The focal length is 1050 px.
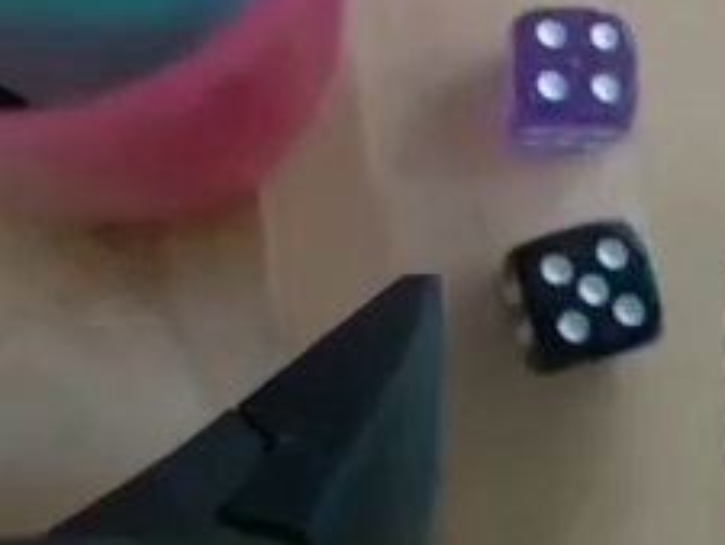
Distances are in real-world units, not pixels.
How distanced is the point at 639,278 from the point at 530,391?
0.02 m

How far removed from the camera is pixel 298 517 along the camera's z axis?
6.4 cm

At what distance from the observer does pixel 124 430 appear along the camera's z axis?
11.8 cm

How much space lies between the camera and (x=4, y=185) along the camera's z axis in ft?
0.40

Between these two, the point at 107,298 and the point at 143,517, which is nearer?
the point at 143,517

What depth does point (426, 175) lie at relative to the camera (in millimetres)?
122

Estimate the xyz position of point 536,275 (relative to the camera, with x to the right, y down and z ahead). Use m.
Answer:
(0.018, 0.000, 0.107)

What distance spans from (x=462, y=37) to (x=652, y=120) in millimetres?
25

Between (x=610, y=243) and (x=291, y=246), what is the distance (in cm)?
3.6

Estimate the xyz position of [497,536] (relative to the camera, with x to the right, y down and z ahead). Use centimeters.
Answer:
(1.5, 2.8, 11.6)

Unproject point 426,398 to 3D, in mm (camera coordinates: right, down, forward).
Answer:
(6, 11, 94)

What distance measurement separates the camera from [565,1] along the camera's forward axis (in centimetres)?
12.5

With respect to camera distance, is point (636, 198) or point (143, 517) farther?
point (636, 198)

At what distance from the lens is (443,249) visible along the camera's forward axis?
120 millimetres

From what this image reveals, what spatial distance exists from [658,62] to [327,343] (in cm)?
6.0

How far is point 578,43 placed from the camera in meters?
0.11

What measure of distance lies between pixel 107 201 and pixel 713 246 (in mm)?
69

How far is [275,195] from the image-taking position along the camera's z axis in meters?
0.12

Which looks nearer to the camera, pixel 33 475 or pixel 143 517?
pixel 143 517

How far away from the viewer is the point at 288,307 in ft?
0.39
